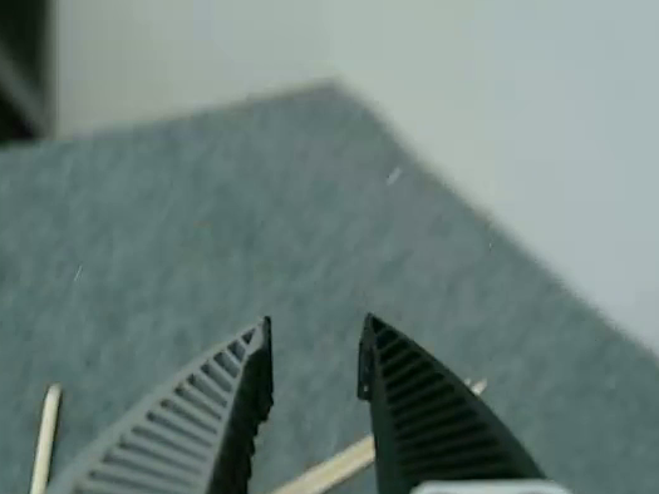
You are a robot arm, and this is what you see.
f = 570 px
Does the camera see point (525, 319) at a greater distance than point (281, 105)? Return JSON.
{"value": false}

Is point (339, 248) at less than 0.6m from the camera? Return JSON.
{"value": true}

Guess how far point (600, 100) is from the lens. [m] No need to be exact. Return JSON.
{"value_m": 0.40}

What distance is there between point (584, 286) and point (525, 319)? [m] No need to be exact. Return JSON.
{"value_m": 0.11}

